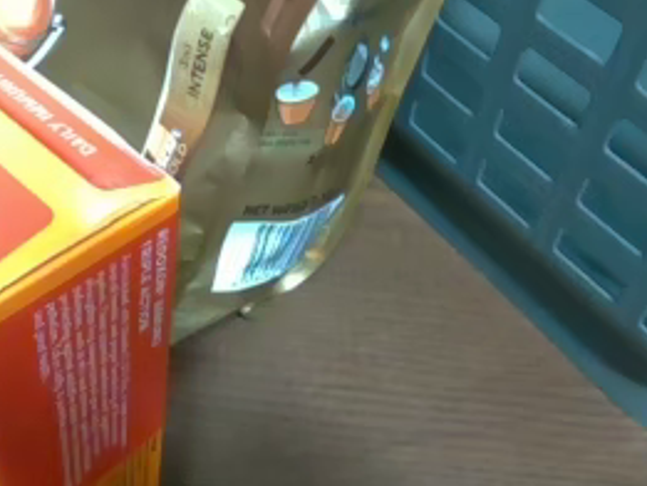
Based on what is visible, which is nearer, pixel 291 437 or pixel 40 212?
pixel 40 212

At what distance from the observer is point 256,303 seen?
0.932ft

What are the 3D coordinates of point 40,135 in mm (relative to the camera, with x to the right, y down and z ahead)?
(-42, -16, 117)

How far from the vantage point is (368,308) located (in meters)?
0.295

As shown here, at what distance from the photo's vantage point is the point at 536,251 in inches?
11.22

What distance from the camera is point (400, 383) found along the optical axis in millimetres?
275

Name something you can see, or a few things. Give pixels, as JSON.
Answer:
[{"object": "gold coffee pouch", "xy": [211, 16]}]

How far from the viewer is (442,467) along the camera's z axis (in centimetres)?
25.5

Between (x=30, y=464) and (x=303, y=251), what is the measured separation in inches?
5.95

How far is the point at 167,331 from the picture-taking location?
0.136 meters

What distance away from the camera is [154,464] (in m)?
0.168

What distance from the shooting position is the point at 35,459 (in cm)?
12.6

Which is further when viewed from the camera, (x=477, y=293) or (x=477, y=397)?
(x=477, y=293)

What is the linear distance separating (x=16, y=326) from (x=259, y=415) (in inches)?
6.30

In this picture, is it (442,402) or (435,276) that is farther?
(435,276)

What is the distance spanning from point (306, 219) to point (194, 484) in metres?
0.085

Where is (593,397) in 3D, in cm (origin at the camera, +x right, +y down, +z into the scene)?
(9.4, 5.4, 28.6)
